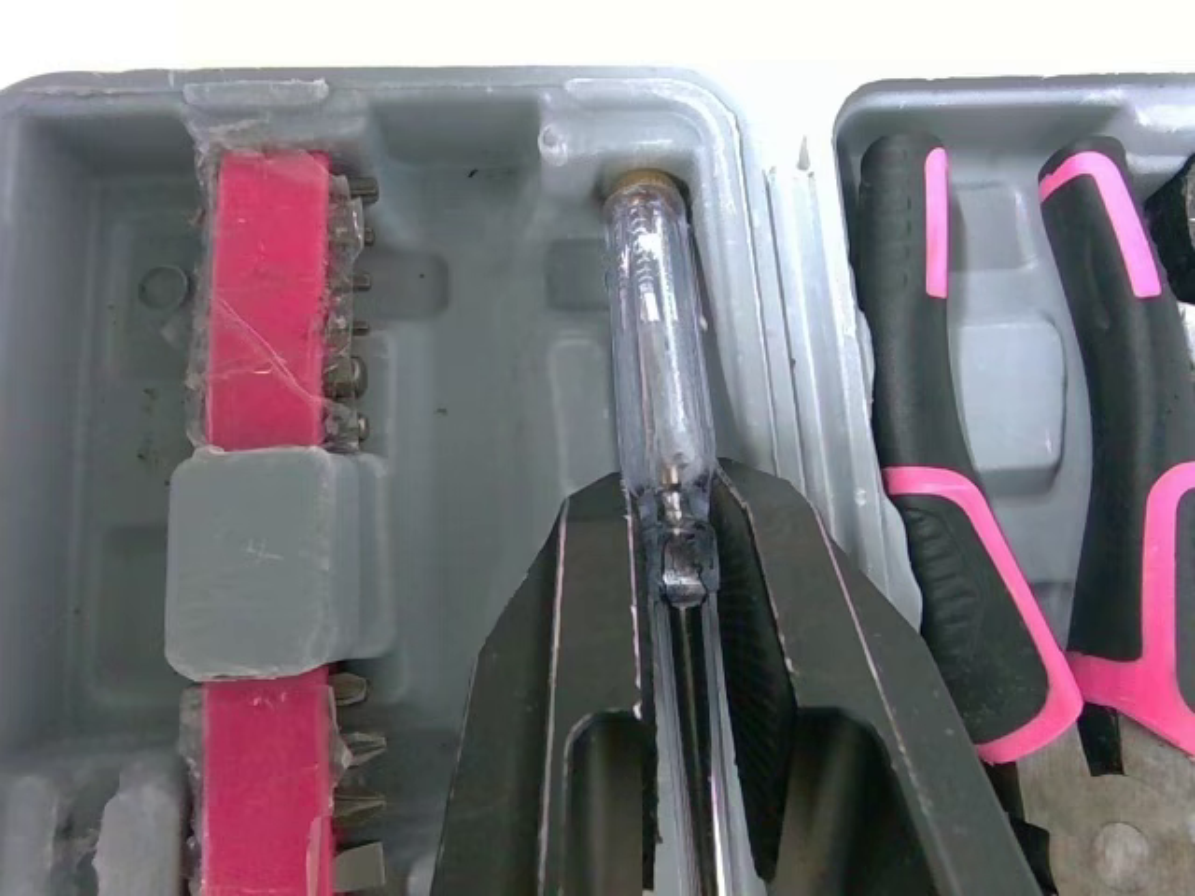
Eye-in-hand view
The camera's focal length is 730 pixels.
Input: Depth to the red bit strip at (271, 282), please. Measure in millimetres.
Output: 105 millimetres
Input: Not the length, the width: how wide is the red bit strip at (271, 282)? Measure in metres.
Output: 0.016 metres
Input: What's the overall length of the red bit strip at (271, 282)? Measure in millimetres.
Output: 44 millimetres
